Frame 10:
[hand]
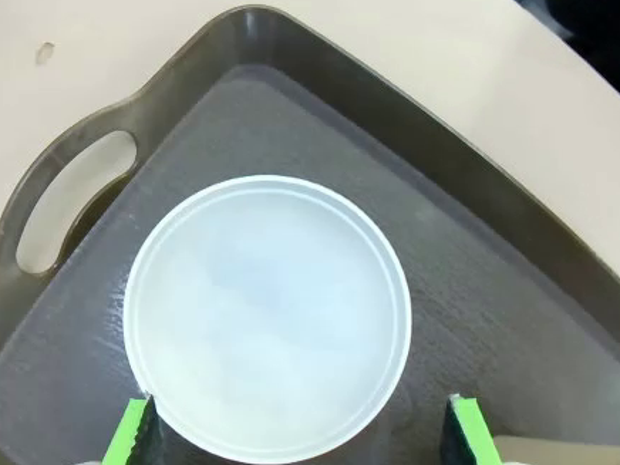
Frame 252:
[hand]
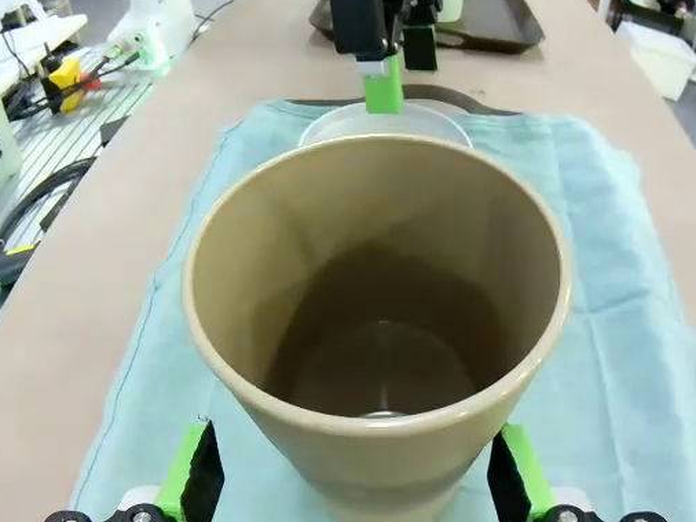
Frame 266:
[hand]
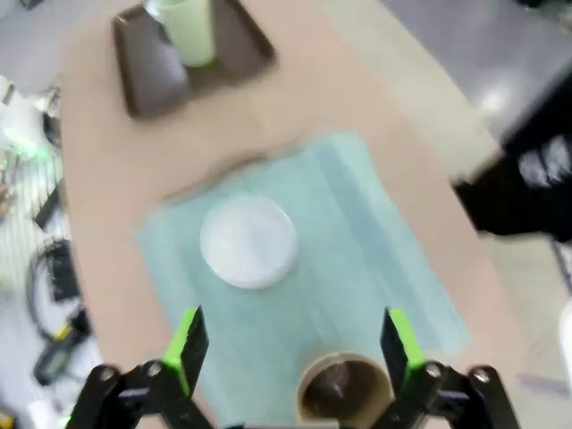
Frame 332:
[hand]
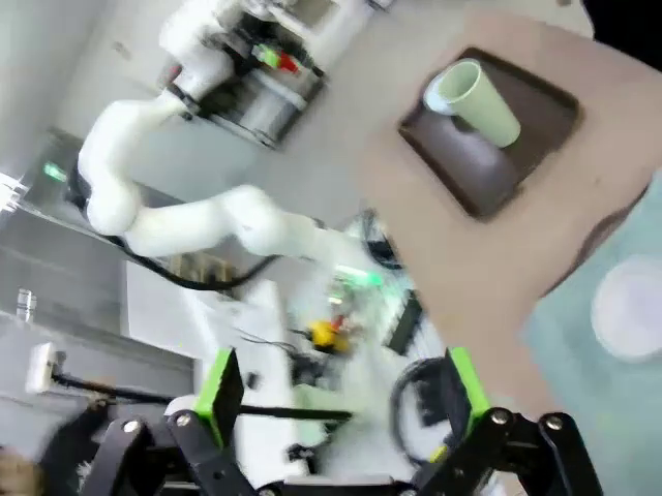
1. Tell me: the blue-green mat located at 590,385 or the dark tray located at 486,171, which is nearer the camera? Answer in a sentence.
Of the blue-green mat located at 590,385 and the dark tray located at 486,171, the lower depth value goes to the blue-green mat.
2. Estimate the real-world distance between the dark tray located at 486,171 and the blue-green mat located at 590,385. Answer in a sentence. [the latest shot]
The direct distance between the dark tray located at 486,171 and the blue-green mat located at 590,385 works out to 41.2 centimetres.
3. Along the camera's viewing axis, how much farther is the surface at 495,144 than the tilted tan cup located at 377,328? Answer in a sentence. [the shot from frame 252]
Measured from the camera, the surface at 495,144 sits behind the tilted tan cup located at 377,328 by 22.0 centimetres.
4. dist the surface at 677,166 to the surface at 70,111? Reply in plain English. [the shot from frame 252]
Straight-line distance, the surface at 677,166 to the surface at 70,111: 93.0 centimetres.
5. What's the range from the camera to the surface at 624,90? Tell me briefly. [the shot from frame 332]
The surface at 624,90 sits 43.6 centimetres from the camera.
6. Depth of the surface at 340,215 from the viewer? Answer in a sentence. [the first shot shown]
Judging by eye, the surface at 340,215 is 20.8 centimetres from the camera.
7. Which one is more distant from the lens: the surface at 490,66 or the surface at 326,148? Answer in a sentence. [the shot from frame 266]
Between the surface at 490,66 and the surface at 326,148, the one lying at greater depth is the surface at 490,66.
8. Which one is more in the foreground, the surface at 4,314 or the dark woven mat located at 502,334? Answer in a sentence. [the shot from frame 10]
Of the surface at 4,314 and the dark woven mat located at 502,334, the camera is closer to the surface at 4,314.
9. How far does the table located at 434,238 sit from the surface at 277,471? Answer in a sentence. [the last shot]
The table located at 434,238 lies at a distance from the surface at 277,471 of about 75.0 centimetres.
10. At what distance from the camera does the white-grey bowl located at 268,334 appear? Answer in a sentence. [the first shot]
The white-grey bowl located at 268,334 is at a depth of 22.6 centimetres.
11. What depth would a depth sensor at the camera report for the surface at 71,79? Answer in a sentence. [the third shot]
Measured from the camera, the surface at 71,79 is 56.0 centimetres away.
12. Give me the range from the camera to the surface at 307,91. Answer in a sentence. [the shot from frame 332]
The camera sees the surface at 307,91 at a depth of 387.5 centimetres.
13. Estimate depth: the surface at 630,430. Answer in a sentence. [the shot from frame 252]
The surface at 630,430 lies at roughly 21.8 centimetres from the camera.
